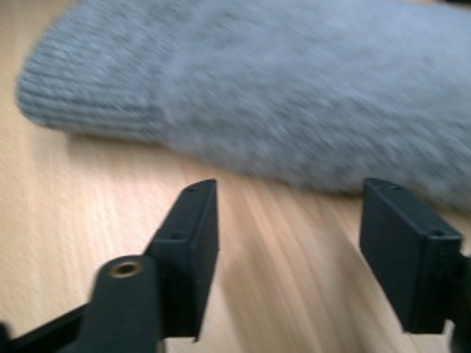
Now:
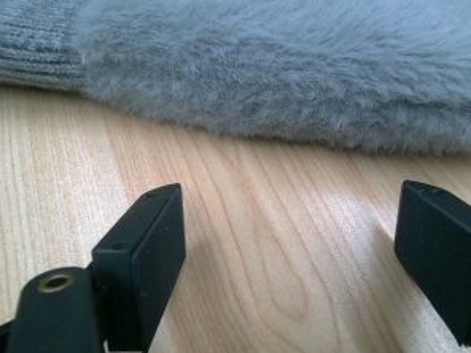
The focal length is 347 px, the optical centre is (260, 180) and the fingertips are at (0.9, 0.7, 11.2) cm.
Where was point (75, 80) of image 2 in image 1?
[159, 136]
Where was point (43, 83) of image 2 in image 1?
[126, 137]
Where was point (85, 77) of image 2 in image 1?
[169, 133]
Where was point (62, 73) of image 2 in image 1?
[147, 130]
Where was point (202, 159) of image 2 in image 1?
[281, 210]
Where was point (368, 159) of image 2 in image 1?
[463, 221]
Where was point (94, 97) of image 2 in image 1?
[176, 151]
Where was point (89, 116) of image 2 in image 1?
[167, 166]
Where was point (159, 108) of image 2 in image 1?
[242, 164]
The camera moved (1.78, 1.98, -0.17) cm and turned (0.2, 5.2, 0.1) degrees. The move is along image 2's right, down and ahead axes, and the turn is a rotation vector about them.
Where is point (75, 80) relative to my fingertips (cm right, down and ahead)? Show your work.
Match in image 1: (159, 136)
Lens distortion: small
With the camera's turn undone = (159, 136) rotated by (-0.2, -5.2, -0.1) degrees = (124, 136)
Parallax in y = 136 - 80 = 56 px
Pixels from centre = 136 - 180 = -44 px
Depth = (focal length × move down - pixels from centre × move ahead) / parallax = (347 × 1.98 - (-44) × (-0.17)) / 56 = (687.06 - 7.48) / 56 = 679.58 / 56 = 12.1 cm
Right of the camera = (x - centre x) × depth / focal length = (75 - 260) × 12.1 / 347 = -6.5 cm
Down from the camera = (y - centre y) × depth / focal length = (80 - 180) × 12.1 / 347 = -3.5 cm
Offset = (right, down, depth) - fingertips = (-6.5, -3.5, 12.1) - (0.9, 0.7, 11.2) = (-7.4, -4.2, 0.9) cm
Would closing now pinch that exact spot? no
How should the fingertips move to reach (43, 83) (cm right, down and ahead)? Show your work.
Match in image 1: (126, 137)
Lens distortion: small
With the camera's turn undone = (126, 137) rotated by (-0.2, -5.2, -0.1) degrees = (88, 137)
Parallax in y = 137 - 83 = 54 px
Pixels from centre = 137 - 180 = -43 px
Depth = (focal length × move down - pixels from centre × move ahead) / parallax = (347 × 1.98 - (-43) × (-0.17)) / 54 = (687.06 - 7.31) / 54 = 679.75 / 54 = 12.6 cm
Right of the camera = (x - centre x) × depth / focal length = (43 - 260) × 12.6 / 347 = -7.9 cm
Down from the camera = (y - centre y) × depth / focal length = (83 - 180) × 12.6 / 347 = -3.5 cm
Offset = (right, down, depth) - fingertips = (-7.9, -3.5, 12.6) - (0.9, 0.7, 11.2) = (-8.8, -4.2, 1.4) cm
Would closing now pinch that exact spot? no
